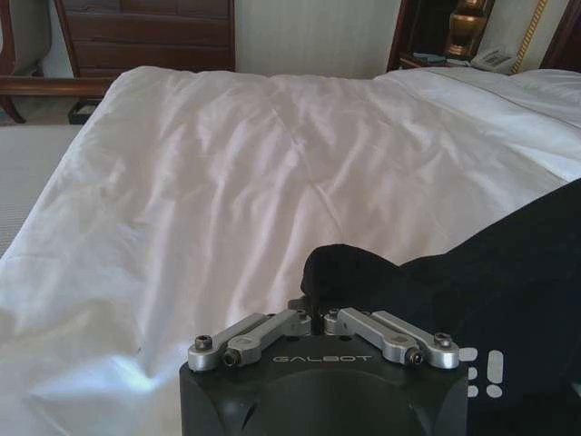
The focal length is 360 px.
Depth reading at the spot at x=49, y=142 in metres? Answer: About 1.14 metres from the camera.
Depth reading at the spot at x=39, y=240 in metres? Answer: About 0.46 metres from the camera.
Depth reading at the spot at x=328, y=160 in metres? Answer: About 0.79 metres from the camera.
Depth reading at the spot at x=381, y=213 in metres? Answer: About 0.63 metres from the camera.
